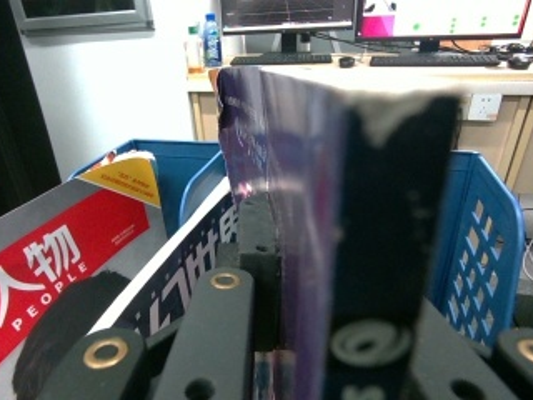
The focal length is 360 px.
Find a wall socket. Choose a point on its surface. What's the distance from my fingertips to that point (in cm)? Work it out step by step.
Where the fingertips would meet: at (279, 220), depth ≈ 11.2 cm
Wall socket: at (485, 105), depth ≈ 118.4 cm
Forward = object depth - fingertip depth = 118.4 - 11.2 = 107.2 cm
Right of the fingertips ≈ 76.6 cm
Down from the fingertips ≈ -31.6 cm
Distance = √(forward² + right² + down²) = √(107.2² + 76.6² + (-31.6)²) = 135.5 cm
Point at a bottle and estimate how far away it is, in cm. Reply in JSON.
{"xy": [210, 39], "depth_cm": 148.2}
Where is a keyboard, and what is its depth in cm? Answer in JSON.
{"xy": [282, 57], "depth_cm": 165.1}
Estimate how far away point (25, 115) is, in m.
1.416
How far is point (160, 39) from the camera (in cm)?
138.5
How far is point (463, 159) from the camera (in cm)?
23.2
